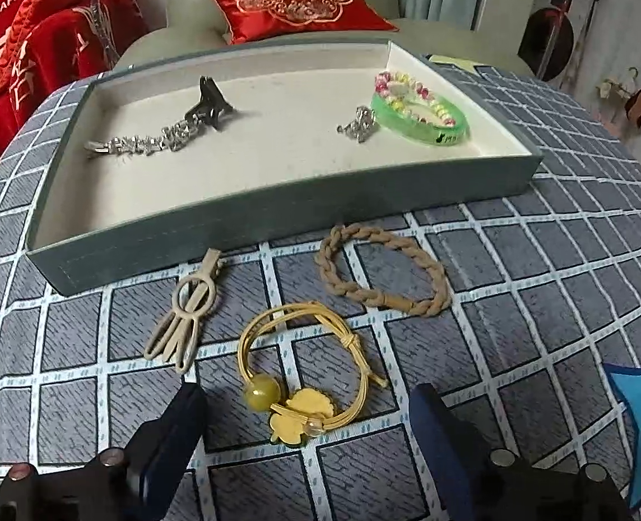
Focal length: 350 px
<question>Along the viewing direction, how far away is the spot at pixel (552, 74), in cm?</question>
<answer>~146.6 cm</answer>
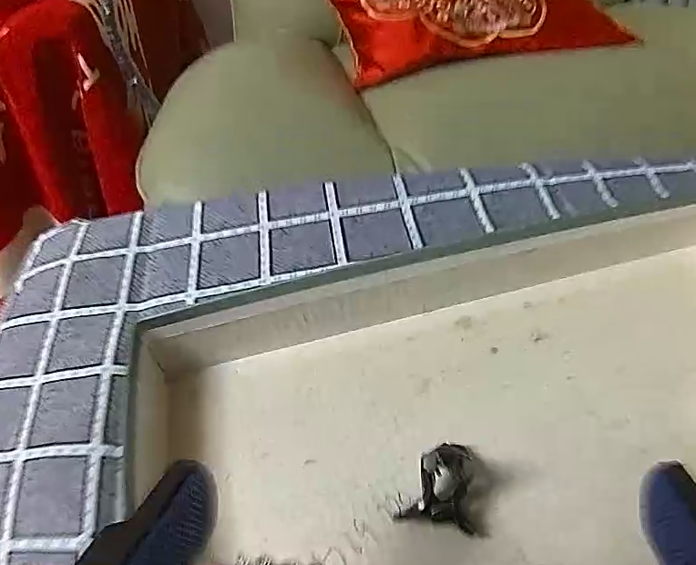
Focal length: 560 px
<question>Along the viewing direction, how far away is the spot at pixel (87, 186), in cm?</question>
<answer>~69.1 cm</answer>
